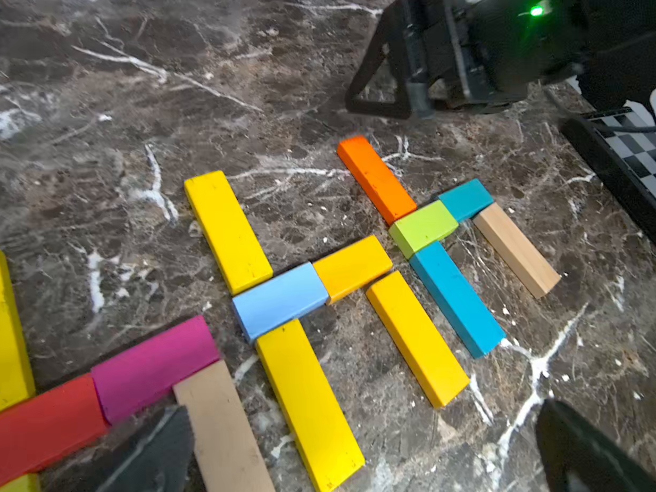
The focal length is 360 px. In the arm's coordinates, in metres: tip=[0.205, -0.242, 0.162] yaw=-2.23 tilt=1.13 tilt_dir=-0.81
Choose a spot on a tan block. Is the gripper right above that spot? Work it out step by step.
Tan block: at (232, 452)
Where the gripper would land: (280, 462)
Offset right in the image ≈ -0.029 m
Offset up in the image ≈ 0.003 m
Image right, in the arm's axes = (cos(yaw), sin(yaw)) = (cos(-2.23), sin(-2.23)) = (-0.612, -0.790)
Image up, in the arm's axes = (-sin(yaw), cos(yaw)) = (0.790, -0.612)
Move = offset right · image right + offset up · image up = -0.029 · (-0.612, -0.790) + 0.003 · (0.790, -0.612) = (0.020, 0.021) m
New position = tip + move = (0.205, -0.242) + (0.020, 0.021) = (0.225, -0.221) m
Length of the move = √(0.020² + 0.021²) = 0.029 m
Lined up (within 0.02 m)? 0.029 ≥ 0.02, so no
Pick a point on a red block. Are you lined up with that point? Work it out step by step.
Red block: at (16, 438)
Where the gripper would land: (280, 462)
Offset right in the image ≈ -0.128 m
Offset up in the image ≈ 0.006 m
Image right, in the arm's axes = (cos(yaw), sin(yaw)) = (cos(-2.23), sin(-2.23)) = (-0.612, -0.790)
Image up, in the arm's axes = (-sin(yaw), cos(yaw)) = (0.790, -0.612)
Move = offset right · image right + offset up · image up = -0.128 · (-0.612, -0.790) + 0.006 · (0.790, -0.612) = (0.083, 0.097) m
New position = tip + move = (0.205, -0.242) + (0.083, 0.097) = (0.288, -0.145) m
Length of the move = √(0.083² + 0.097²) = 0.128 m
Lined up (within 0.02 m)? 0.128 ≥ 0.02, so no
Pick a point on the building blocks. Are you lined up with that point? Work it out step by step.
Building blocks: at (276, 299)
Where the gripper would land: (280, 462)
Offset right in the image ≈ -0.017 m
Offset up in the image ≈ 0.086 m
Image right, in the arm's axes = (cos(yaw), sin(yaw)) = (cos(-2.23), sin(-2.23)) = (-0.612, -0.790)
Image up, in the arm's axes = (-sin(yaw), cos(yaw)) = (0.790, -0.612)
Move = offset right · image right + offset up · image up = -0.017 · (-0.612, -0.790) + 0.086 · (0.790, -0.612) = (0.078, -0.039) m
New position = tip + move = (0.205, -0.242) + (0.078, -0.039) = (0.283, -0.281) m
Length of the move = √(0.078² + (-0.039)²) = 0.087 m
Lined up (within 0.02 m)? 0.087 ≥ 0.02, so no
